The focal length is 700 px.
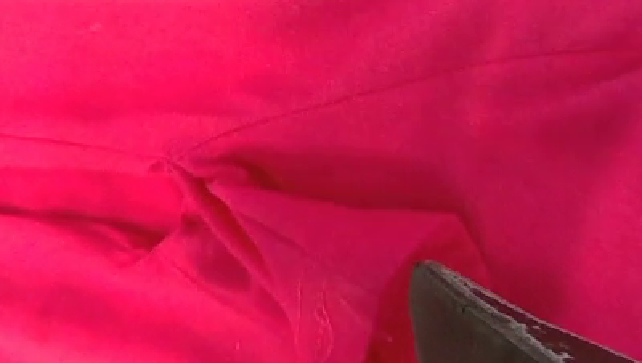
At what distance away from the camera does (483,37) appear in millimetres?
184

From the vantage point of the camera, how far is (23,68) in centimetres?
21.5

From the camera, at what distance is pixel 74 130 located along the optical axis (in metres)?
0.215

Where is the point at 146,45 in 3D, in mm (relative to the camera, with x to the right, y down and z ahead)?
(-53, -41, 204)

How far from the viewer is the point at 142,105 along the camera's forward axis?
20.8cm

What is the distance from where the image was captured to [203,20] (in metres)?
0.199

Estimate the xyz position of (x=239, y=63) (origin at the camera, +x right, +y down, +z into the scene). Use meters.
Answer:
(-0.024, -0.034, 0.200)

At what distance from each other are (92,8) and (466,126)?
115 mm

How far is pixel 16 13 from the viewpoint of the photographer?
21.1 cm

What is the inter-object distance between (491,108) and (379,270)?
0.051 m

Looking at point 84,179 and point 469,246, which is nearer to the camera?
point 469,246

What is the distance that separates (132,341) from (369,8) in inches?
5.07

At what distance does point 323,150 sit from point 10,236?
117mm

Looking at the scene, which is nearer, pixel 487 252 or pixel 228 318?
pixel 487 252

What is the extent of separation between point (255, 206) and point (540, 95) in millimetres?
80

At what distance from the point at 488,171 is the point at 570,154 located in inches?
0.78

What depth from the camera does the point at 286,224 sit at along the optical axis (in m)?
0.195

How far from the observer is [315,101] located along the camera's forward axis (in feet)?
0.645

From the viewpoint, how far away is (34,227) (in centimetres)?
22.7

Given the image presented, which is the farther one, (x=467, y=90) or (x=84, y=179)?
(x=84, y=179)

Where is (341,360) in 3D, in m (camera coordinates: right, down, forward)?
(0.005, 0.049, 0.191)
